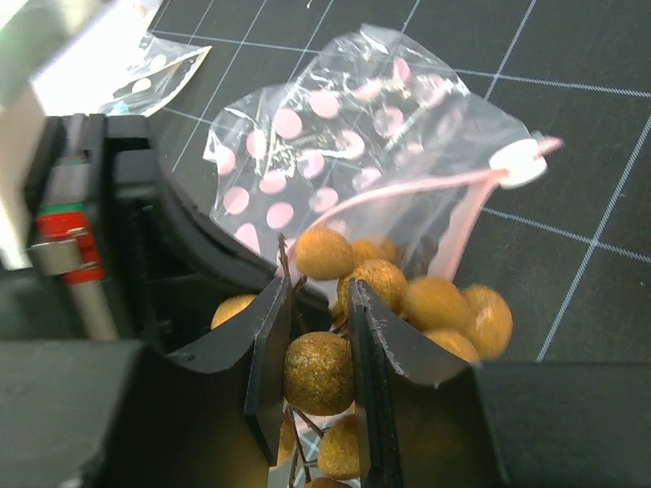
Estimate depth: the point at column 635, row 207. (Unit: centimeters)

24.8 centimeters

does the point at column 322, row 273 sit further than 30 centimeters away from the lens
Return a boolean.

False

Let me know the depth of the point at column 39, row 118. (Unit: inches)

4.1 inches

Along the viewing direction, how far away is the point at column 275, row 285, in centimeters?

13.4 centimeters

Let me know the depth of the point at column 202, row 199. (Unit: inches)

17.1 inches

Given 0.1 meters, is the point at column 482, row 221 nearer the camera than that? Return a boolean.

False

